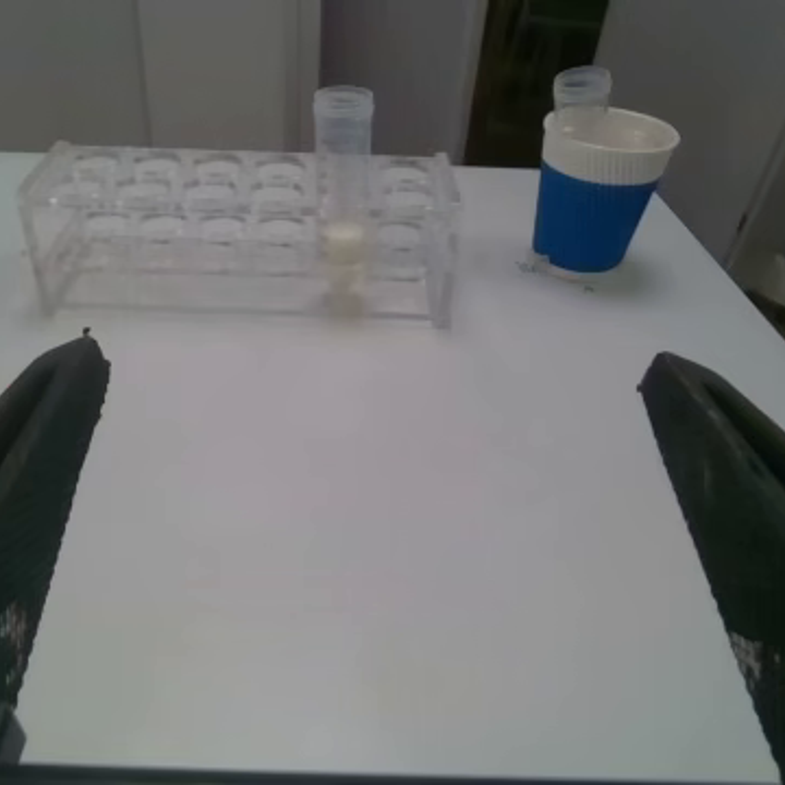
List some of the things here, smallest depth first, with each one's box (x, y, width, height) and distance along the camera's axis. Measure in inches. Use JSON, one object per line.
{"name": "clear plastic test tube", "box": [314, 87, 59, 223], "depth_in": 14.0}
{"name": "clear plastic tube rack", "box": [20, 142, 440, 185], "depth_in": 15.6}
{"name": "blue paper cup", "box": [532, 109, 148, 168], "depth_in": 16.0}

